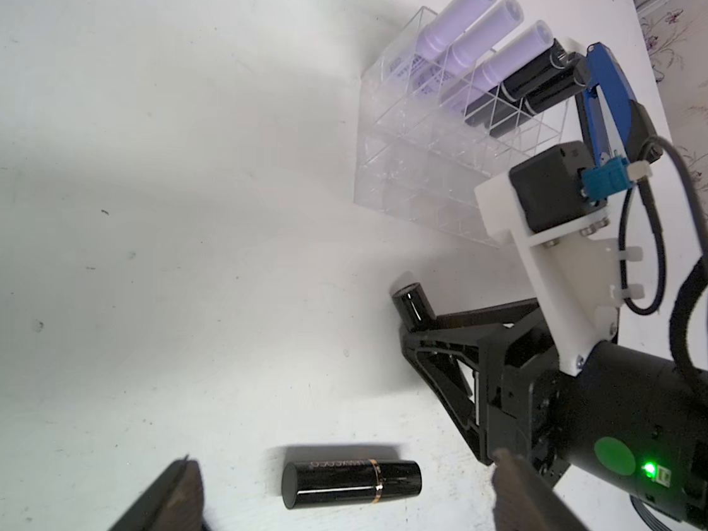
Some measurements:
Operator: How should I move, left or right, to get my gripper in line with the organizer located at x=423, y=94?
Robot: right
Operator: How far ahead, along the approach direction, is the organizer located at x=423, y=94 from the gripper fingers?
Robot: 23.5 cm
